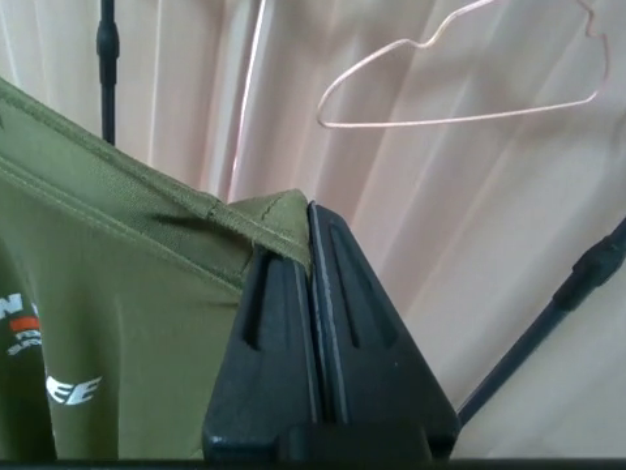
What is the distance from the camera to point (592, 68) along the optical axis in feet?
2.06

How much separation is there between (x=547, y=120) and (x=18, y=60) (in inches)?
46.03

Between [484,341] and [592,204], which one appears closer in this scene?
[592,204]

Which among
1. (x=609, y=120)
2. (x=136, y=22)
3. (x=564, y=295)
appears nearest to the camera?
(x=564, y=295)

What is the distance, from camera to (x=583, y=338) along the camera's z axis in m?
0.88

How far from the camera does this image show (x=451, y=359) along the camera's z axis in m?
1.02

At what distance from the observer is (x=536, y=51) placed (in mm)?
636

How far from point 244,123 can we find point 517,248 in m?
0.58

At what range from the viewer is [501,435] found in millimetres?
1099

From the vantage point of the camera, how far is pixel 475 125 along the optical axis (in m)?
0.72

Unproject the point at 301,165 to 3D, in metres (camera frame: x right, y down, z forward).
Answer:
(-0.025, -0.143, 0.879)

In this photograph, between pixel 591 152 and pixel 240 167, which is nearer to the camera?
pixel 591 152

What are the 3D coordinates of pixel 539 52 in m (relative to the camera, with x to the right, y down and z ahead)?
(0.319, -0.259, 0.635)

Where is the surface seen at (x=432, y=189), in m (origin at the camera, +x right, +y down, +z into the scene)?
(0.216, -0.083, 0.806)

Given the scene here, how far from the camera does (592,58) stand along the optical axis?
0.62 meters

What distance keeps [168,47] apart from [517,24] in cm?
60.9

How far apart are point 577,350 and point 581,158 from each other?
417 mm

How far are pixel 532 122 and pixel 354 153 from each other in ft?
0.96

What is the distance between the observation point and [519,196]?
758 mm

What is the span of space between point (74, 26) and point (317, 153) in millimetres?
611

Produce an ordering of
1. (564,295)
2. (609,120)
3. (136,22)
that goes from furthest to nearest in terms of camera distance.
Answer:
(136,22) > (609,120) > (564,295)

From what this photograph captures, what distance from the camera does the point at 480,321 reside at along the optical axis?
3.052 ft

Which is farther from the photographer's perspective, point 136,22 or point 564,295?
point 136,22
